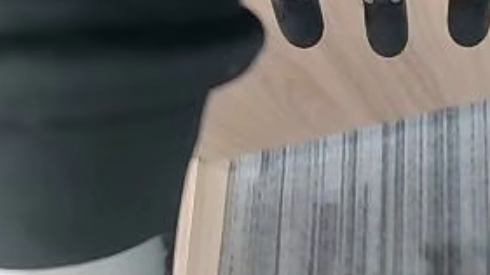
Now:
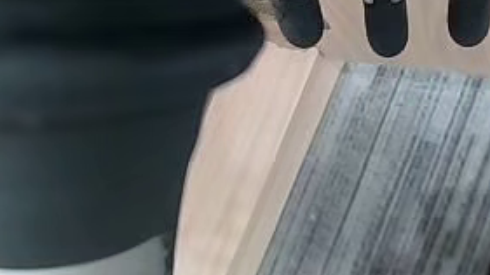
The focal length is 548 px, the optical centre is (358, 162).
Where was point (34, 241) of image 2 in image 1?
on the gripper
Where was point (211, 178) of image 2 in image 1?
out of view
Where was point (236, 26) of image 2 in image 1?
on the gripper
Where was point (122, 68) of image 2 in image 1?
on the gripper
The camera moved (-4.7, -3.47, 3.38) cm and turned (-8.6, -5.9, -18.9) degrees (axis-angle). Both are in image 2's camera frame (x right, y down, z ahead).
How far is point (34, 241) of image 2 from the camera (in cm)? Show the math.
In image 1: it moves with the camera, so can't triangulate
Estimated depth ≈ 5.5 cm
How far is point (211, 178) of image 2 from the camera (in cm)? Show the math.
In image 1: out of view, so can't triangulate
Estimated depth ≈ 65.6 cm
